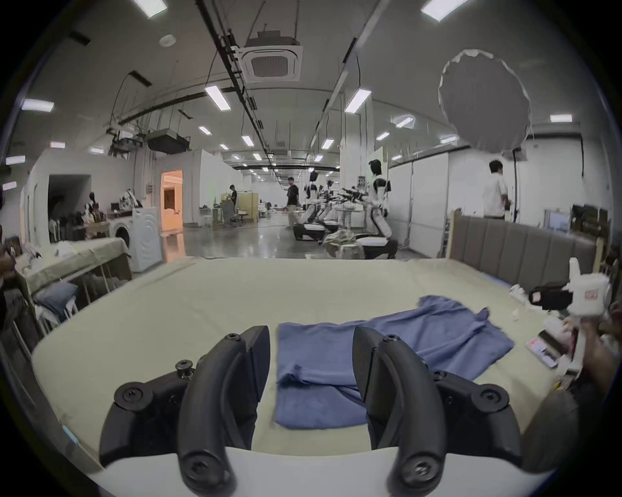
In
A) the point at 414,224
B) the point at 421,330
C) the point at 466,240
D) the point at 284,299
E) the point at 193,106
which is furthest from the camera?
the point at 193,106

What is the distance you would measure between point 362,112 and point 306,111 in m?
2.44

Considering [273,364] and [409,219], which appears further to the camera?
[409,219]

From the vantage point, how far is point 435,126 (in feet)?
19.41

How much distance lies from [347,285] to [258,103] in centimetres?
812.0

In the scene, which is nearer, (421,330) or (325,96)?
(421,330)

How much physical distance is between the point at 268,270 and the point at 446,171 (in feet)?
9.63

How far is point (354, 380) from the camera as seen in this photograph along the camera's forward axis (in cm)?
28.6

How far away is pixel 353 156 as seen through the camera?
5.76 meters

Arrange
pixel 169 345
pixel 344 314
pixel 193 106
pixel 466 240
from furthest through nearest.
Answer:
1. pixel 193 106
2. pixel 466 240
3. pixel 344 314
4. pixel 169 345

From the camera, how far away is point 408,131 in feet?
22.61

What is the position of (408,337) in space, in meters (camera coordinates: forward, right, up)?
(0.391, 0.247, -0.225)

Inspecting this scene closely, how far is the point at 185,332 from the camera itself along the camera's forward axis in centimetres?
37.6

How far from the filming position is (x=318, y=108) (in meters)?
6.10

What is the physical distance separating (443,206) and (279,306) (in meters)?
2.93

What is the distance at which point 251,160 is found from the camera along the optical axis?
7.54 m

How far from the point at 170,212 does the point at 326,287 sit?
787.9 cm

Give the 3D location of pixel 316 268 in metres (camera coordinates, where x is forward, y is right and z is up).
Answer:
(0.952, 0.030, -0.098)

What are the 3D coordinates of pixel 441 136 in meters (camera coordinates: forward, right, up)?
(6.422, 6.408, 5.569)

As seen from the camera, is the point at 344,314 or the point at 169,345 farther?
the point at 344,314

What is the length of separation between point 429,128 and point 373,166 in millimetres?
7266

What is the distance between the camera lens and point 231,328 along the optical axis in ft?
1.40

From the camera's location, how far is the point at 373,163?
2.53m
